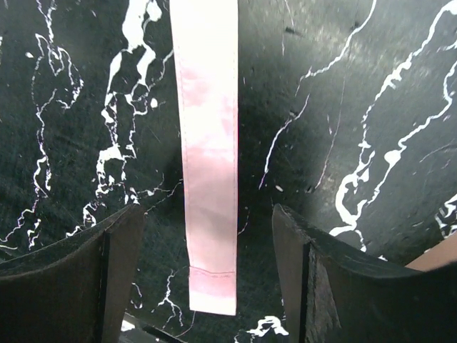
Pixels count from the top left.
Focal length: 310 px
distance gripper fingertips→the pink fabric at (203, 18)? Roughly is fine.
About 4in
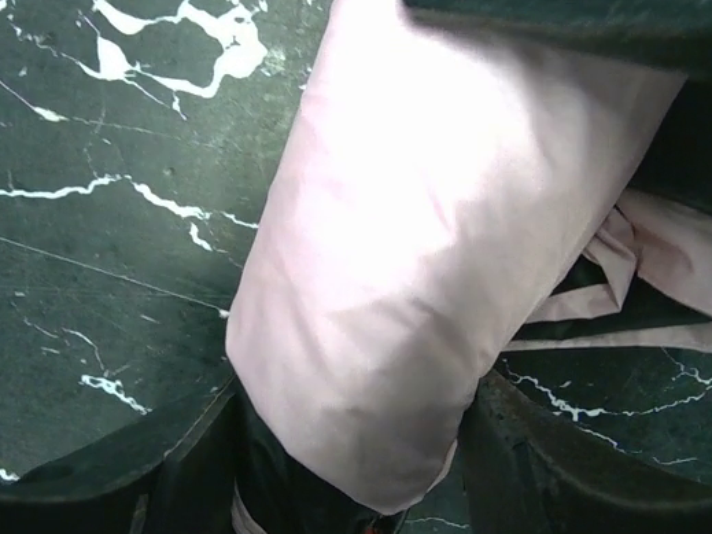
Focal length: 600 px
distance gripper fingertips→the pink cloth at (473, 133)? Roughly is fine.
About 3in
